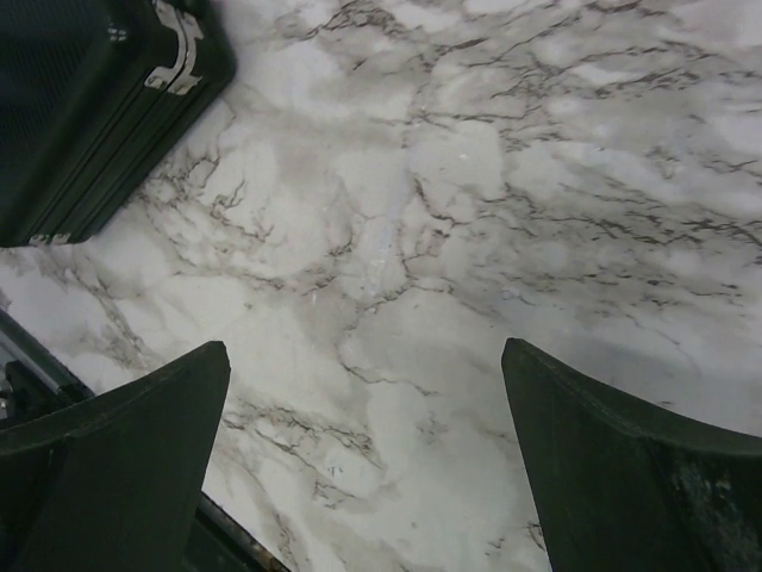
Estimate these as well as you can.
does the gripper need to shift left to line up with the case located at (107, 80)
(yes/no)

Yes

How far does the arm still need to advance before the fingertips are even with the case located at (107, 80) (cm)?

12.6 centimetres

